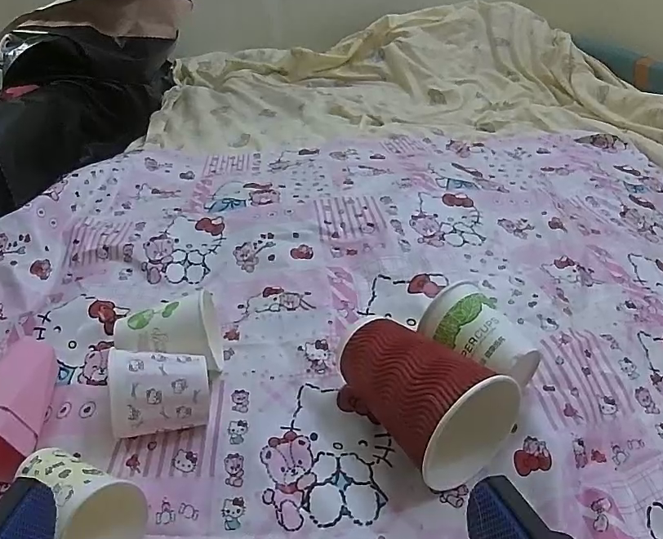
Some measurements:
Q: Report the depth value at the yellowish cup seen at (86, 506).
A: That's 23 centimeters.
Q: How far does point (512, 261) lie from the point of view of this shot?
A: The camera is 54 centimeters from point (512, 261).
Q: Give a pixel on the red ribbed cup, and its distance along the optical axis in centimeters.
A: (433, 404), 29 centimeters
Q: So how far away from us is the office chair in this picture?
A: I can't find the office chair in this picture.
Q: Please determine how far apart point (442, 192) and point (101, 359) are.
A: Straight line: 49 centimeters.
